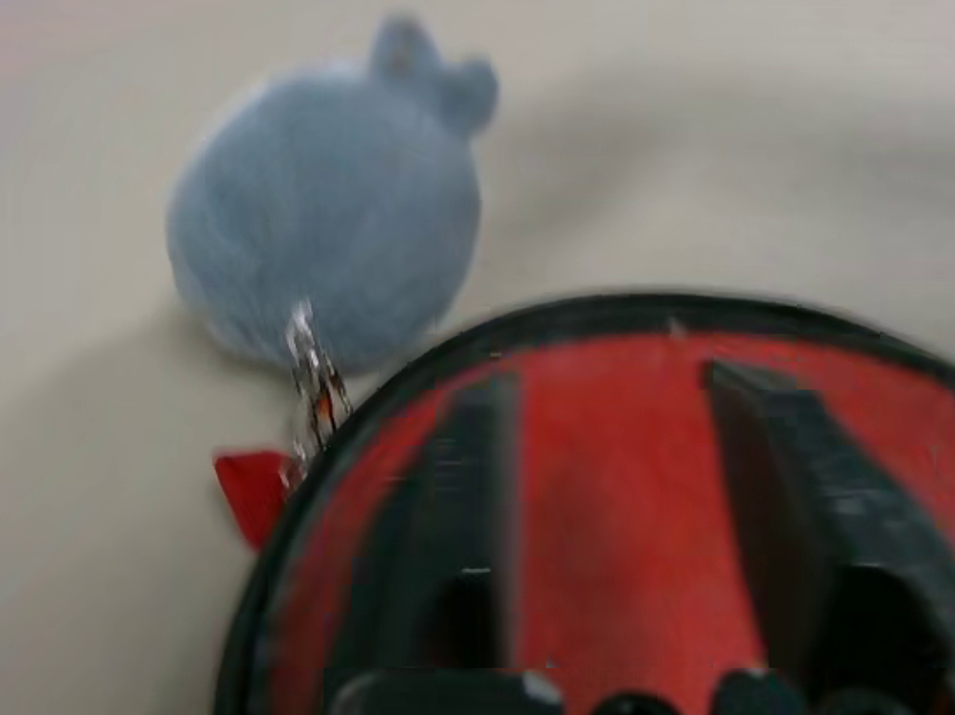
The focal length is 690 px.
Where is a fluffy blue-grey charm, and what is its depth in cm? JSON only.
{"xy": [331, 197], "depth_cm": 16.8}
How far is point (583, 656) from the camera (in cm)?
12.0
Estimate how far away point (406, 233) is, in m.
0.175
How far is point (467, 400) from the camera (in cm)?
8.6
